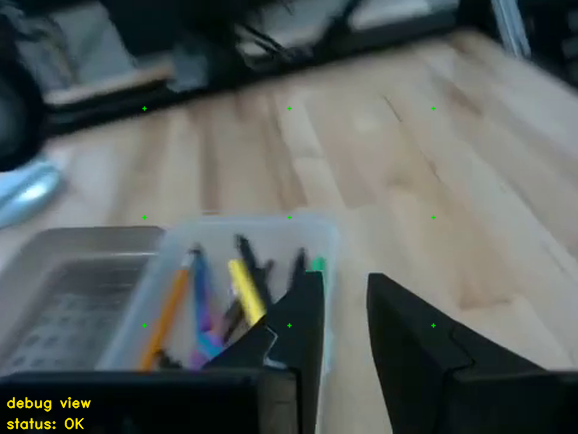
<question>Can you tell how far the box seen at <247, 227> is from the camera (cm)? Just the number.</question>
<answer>36.0</answer>
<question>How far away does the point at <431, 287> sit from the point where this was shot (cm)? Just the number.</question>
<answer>27.7</answer>
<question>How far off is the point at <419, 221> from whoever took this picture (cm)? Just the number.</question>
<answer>32.0</answer>
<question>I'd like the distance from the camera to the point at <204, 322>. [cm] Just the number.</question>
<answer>29.1</answer>
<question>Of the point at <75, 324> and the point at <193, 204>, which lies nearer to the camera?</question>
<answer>point at <75, 324></answer>
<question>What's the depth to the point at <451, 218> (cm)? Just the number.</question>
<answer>31.4</answer>
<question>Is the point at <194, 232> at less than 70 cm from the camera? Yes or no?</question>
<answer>Yes</answer>
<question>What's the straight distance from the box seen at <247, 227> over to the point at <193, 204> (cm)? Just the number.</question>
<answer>7.8</answer>
